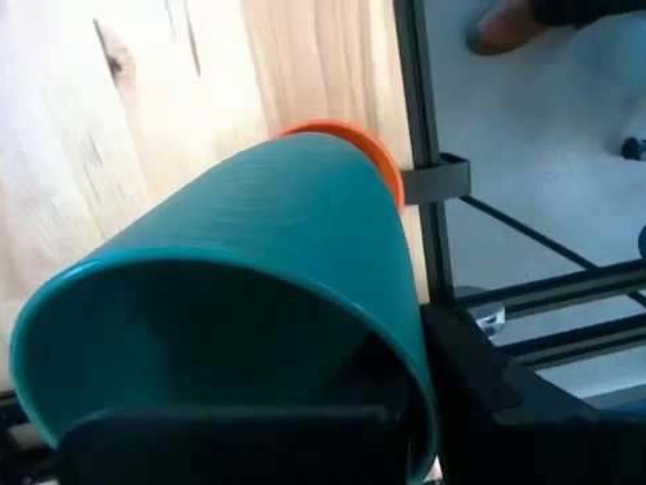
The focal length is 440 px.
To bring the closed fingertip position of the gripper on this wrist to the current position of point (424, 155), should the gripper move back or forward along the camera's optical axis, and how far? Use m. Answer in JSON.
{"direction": "forward", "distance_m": 0.199}

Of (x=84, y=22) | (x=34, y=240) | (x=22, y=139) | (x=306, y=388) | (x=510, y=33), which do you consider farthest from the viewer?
(x=510, y=33)

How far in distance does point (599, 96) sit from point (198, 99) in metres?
1.01

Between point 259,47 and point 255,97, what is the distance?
0.03m

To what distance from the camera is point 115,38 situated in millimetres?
280

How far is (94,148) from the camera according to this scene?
30.0 centimetres

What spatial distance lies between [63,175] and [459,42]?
0.85 m

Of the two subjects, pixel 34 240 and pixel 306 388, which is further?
pixel 34 240

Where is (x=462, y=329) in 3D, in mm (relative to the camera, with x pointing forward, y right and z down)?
(84, 28, 17)

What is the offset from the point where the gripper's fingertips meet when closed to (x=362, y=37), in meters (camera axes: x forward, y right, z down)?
(0.175, 0.005, -0.154)

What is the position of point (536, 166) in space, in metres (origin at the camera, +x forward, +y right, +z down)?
(1.003, 0.514, -0.183)

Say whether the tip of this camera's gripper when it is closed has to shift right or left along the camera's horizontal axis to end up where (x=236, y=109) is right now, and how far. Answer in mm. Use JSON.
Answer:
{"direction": "left", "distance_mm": 77}

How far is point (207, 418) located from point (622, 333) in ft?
1.32

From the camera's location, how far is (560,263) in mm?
1088

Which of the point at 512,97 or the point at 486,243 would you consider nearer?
the point at 512,97

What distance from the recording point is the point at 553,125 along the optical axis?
0.97 meters

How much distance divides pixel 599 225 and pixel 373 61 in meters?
1.03

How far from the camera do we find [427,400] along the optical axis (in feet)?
0.23

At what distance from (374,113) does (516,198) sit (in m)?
0.85

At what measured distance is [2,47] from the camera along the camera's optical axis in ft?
0.92

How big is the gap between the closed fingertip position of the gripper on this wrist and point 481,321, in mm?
228

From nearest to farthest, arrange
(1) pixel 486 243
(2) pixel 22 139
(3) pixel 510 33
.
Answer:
(2) pixel 22 139 < (3) pixel 510 33 < (1) pixel 486 243

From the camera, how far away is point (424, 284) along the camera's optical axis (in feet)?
1.11

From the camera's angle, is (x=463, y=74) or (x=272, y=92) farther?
(x=463, y=74)

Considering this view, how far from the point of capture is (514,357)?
338mm

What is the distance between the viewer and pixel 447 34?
903 mm

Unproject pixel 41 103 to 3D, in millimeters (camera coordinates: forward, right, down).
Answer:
(291, -176, -87)
